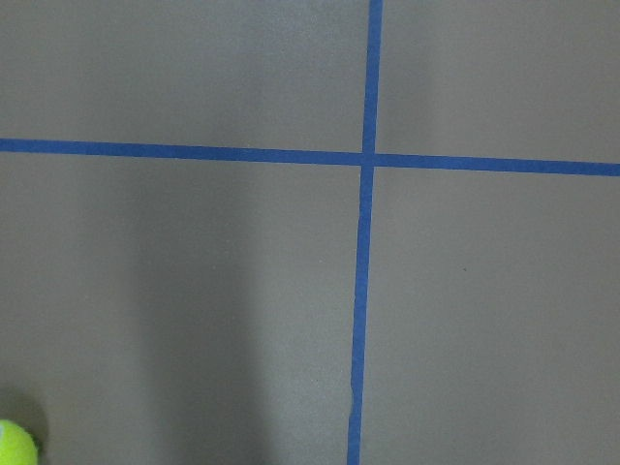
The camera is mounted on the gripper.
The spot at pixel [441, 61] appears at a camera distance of 35.1 cm.
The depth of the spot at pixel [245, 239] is 35.6 cm.
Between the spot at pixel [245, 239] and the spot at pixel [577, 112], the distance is 28.4 cm.
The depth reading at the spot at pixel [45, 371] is 35.8 cm.
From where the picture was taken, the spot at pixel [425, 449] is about 36.9 cm away.
